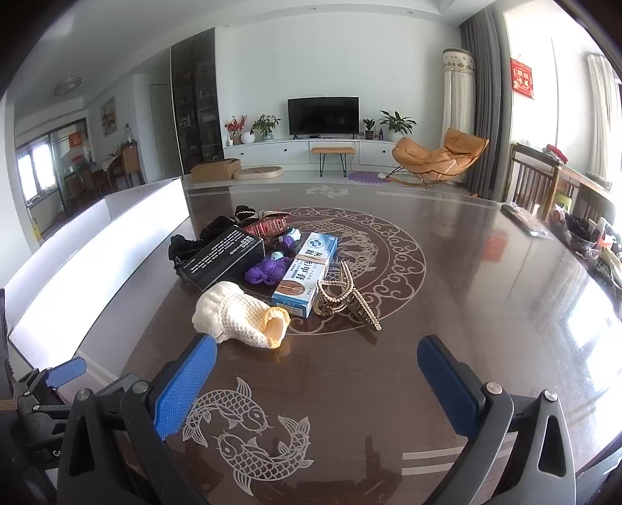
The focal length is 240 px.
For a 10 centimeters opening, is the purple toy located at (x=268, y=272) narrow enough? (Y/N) Y.
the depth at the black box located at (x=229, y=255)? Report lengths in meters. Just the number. 0.293
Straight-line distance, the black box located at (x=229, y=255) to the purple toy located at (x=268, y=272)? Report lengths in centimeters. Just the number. 5.6
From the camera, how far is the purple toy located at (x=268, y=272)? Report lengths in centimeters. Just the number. 29.7
